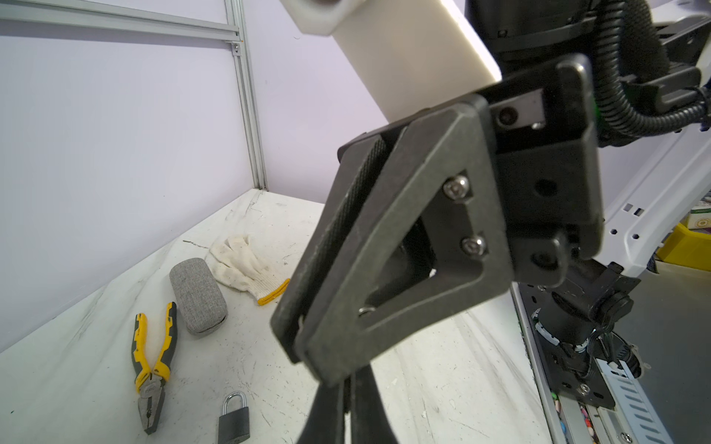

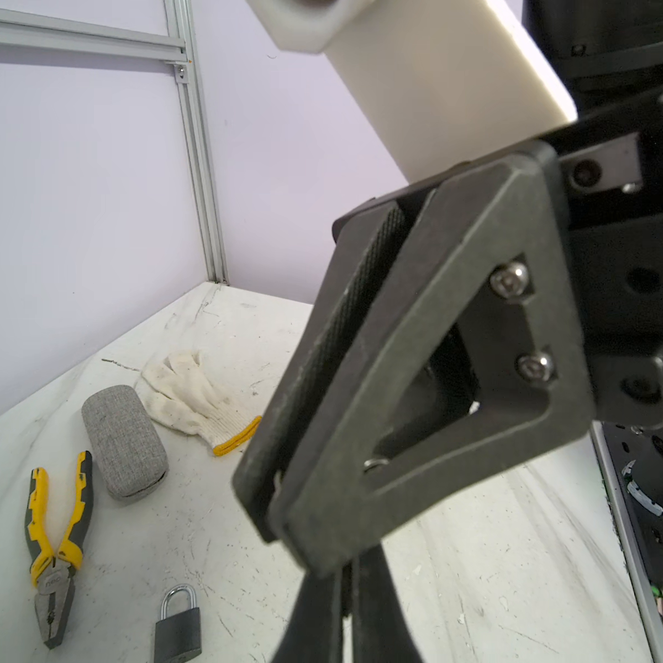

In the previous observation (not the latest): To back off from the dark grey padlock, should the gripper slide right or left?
right
